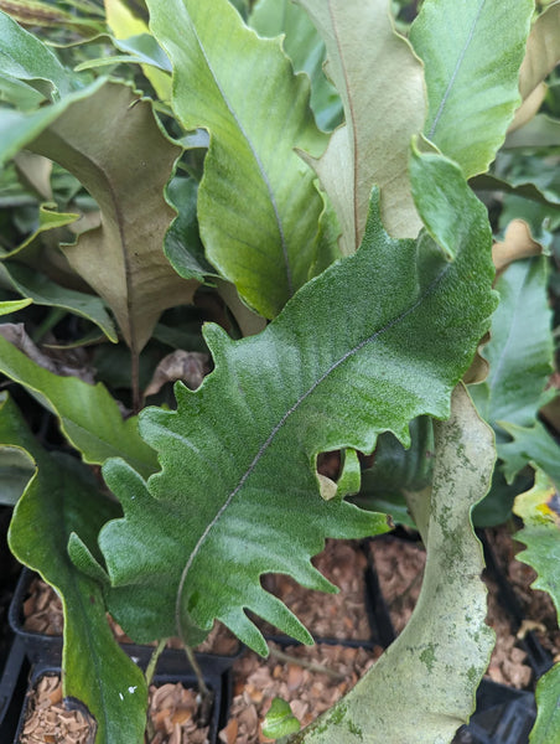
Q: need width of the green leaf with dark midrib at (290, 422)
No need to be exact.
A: 3 in
